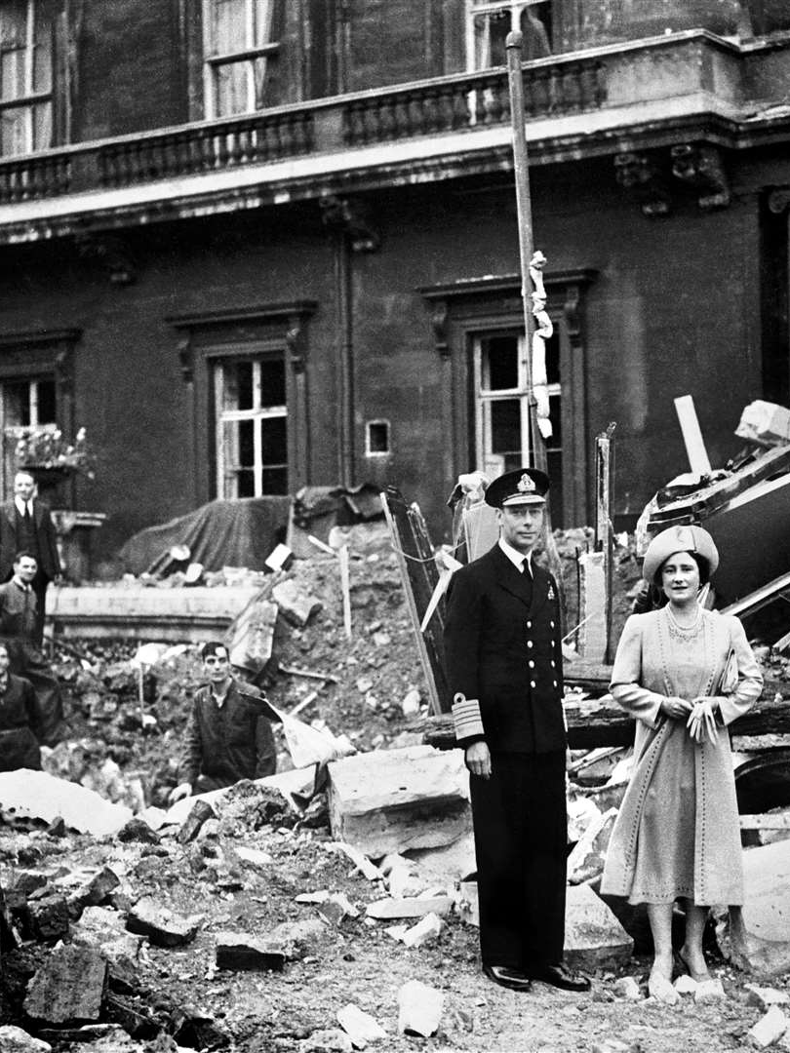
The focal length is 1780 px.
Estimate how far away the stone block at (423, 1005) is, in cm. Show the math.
Edges: (420, 981), (420, 1037)
Real span ≈ 19.7 cm
Span in pixels = 1037 − 981 = 56 px
Depth = focal length × real span / span in pixels = 1780 × 19.7 / 56 = 626.2 cm
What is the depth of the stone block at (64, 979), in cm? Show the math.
Edges: (27, 983), (106, 983)
Real span ≈ 26.7 cm
Span in pixels = 106 − 27 = 79 px
Depth = focal length × real span / span in pixels = 1780 × 26.7 / 79 = 601.6 cm
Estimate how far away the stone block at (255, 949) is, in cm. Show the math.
Edges: (214, 952), (288, 953)
Real span ≈ 29.0 cm
Span in pixels = √((288 − 214)² + (953 − 952)²) = 74 px
Depth = focal length × real span / span in pixels = 1780 × 29.0 / 74 = 697.6 cm
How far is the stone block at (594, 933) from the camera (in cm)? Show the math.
Edges: (588, 885), (588, 972)
Real span ≈ 35.3 cm
Span in pixels = 972 − 885 = 87 px
Depth = focal length × real span / span in pixels = 1780 × 35.3 / 87 = 722.2 cm
